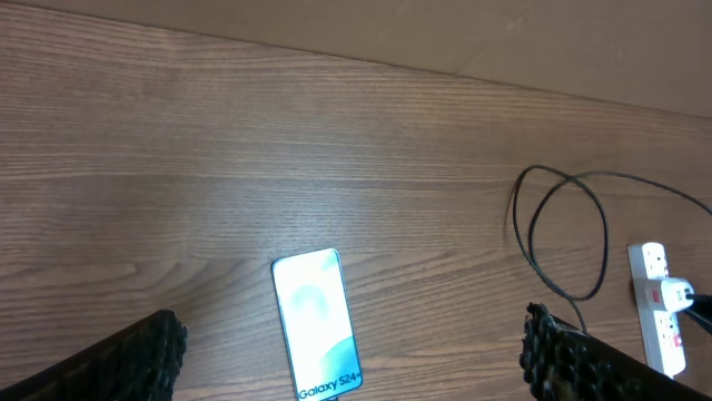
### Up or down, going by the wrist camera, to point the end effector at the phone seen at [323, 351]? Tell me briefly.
Down from the camera's view.

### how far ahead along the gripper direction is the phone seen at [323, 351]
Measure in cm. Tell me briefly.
Approximately 21.2 centimetres.

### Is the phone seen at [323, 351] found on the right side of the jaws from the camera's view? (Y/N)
N.

